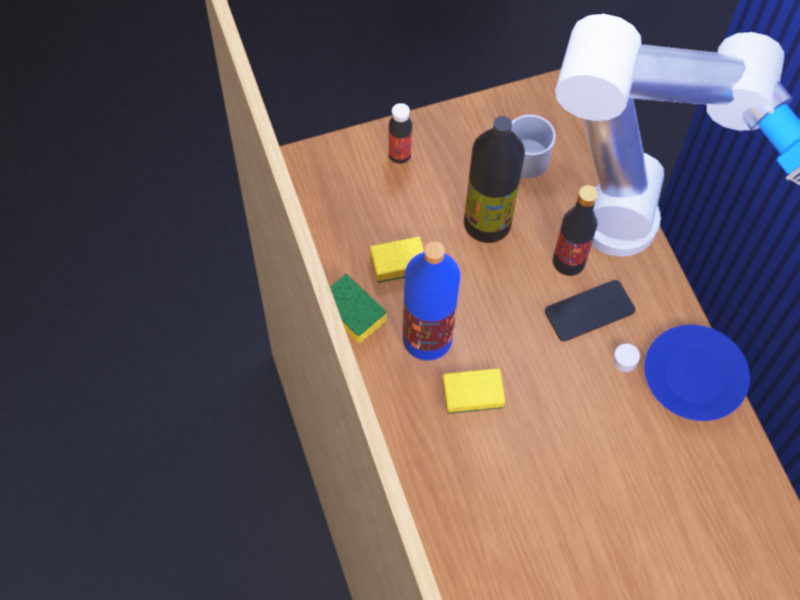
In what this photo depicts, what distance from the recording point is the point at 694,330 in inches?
83.68

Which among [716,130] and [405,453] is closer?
[405,453]

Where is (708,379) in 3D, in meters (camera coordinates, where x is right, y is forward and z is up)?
(0.530, 2.098, -0.137)

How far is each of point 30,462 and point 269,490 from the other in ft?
1.93

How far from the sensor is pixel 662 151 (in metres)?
3.42

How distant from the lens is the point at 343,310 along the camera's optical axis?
2114 mm

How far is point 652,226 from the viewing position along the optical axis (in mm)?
2199

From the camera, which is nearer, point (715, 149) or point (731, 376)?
point (731, 376)

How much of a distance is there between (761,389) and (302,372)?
1188mm

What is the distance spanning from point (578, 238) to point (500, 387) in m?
0.28

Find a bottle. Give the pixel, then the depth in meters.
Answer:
(400, 135), 2.211 meters

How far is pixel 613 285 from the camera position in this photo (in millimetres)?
2174

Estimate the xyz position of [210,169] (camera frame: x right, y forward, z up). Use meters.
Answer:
(-0.523, 3.370, 0.360)

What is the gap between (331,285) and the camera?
7.006 feet

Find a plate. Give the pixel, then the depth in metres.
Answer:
(697,372), 2.104 metres

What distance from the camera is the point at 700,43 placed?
359.4cm

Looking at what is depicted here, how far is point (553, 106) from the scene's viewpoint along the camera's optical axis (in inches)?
92.84

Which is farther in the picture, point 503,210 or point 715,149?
point 715,149

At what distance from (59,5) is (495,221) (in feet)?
6.64
